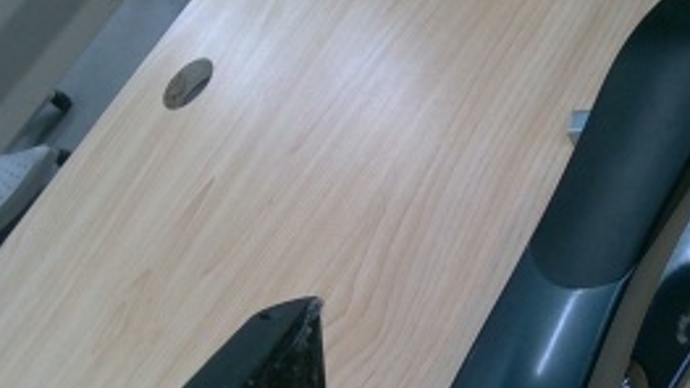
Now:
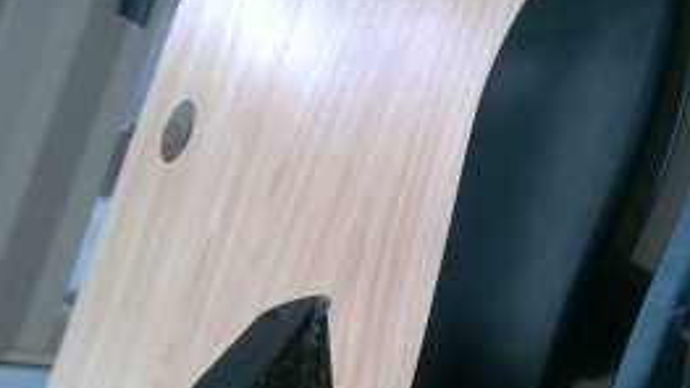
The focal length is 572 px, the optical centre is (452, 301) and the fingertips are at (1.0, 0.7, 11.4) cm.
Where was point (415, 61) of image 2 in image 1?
[459, 70]
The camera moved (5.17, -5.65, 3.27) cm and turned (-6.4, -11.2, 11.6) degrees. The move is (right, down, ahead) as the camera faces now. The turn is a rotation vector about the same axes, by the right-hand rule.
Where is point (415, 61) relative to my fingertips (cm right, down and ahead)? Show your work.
In image 1: (459, 70)
Lens distortion: small
Without the rotation = (459, 70) rotated by (6.4, 11.2, -11.6) degrees = (518, -20)
Parallax in x = 518 - 415 = 103 px
Pixels from centre = 518 - 452 = 66 px
Depth = (focal length × move right - pixels from centre × move ahead) / parallax = (572 × 5.17 - 66 × 3.27) / 103 = (2957.24 - 215.82) / 103 = 2741.42 / 103 = 26.6 cm
Right of the camera = (x - centre x) × depth / focal length = (415 - 452) × 26.6 / 572 = -1.7 cm
Down from the camera = (y - centre y) × depth / focal length = (61 - 301) × 26.6 / 572 = -11.2 cm
From the fingertips = (right, down, depth) - fingertips = (-1.7, -11.2, 26.6) - (1.0, 0.7, 11.4) = (-2.7, -11.9, 15.2) cm
Between the fingers? no
